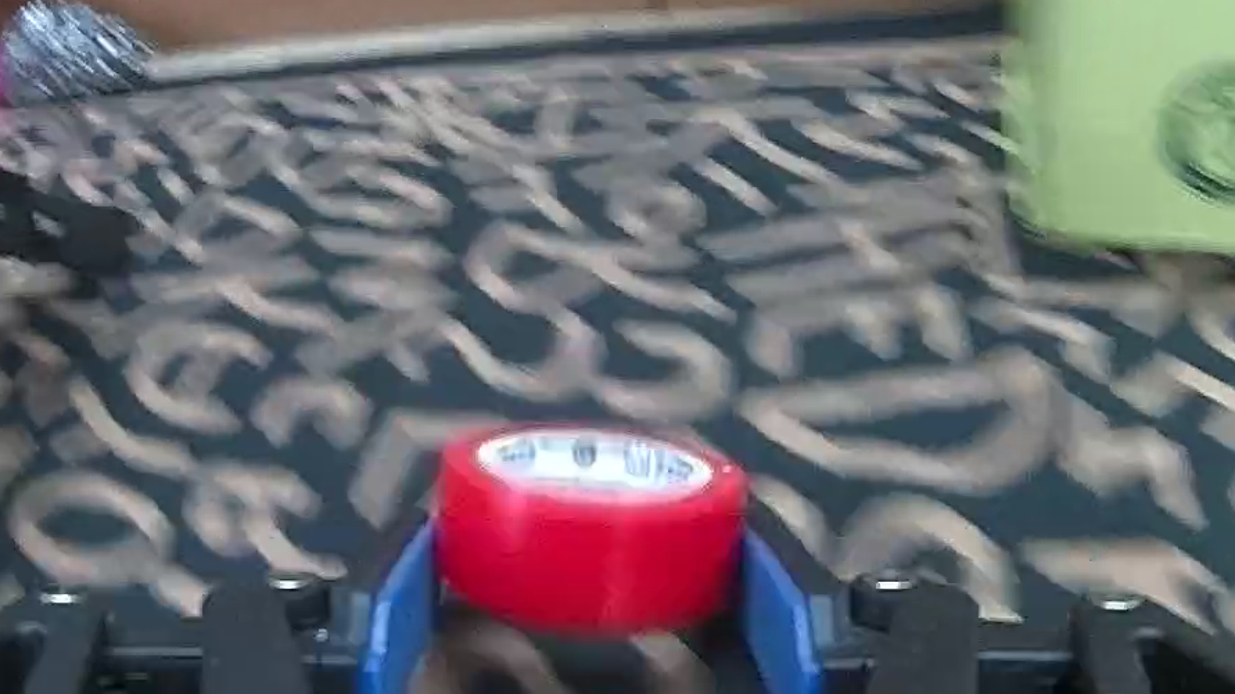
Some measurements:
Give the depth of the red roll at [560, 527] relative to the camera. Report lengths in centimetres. around 12 cm
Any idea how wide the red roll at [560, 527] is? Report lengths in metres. around 0.04 m
